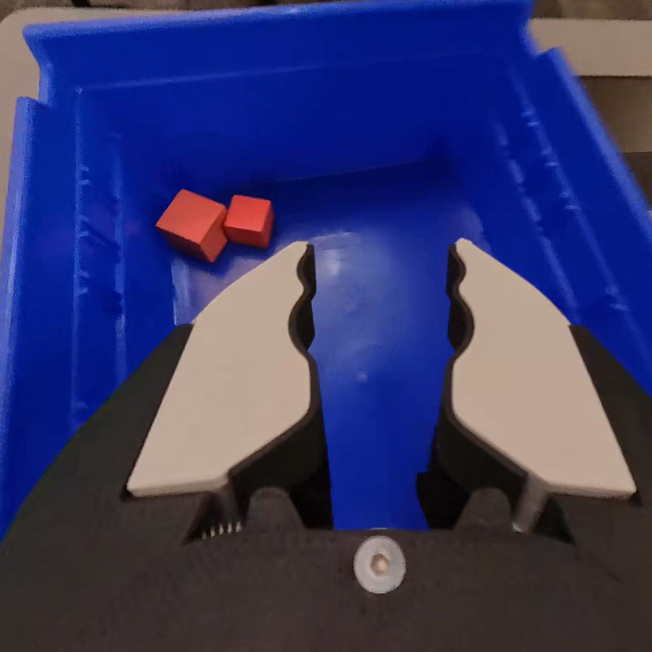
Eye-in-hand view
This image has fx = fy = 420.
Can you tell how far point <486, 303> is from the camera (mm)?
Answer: Looks like 93 millimetres.
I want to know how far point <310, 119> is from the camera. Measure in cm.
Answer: About 21.5 centimetres from the camera.
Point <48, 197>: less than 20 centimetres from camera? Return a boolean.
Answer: True
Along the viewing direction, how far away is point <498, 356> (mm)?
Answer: Maybe 80 millimetres.
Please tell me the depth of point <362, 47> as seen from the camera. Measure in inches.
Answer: About 7.0 inches.
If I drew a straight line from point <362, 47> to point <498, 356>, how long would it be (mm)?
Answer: Best guess: 167 millimetres.
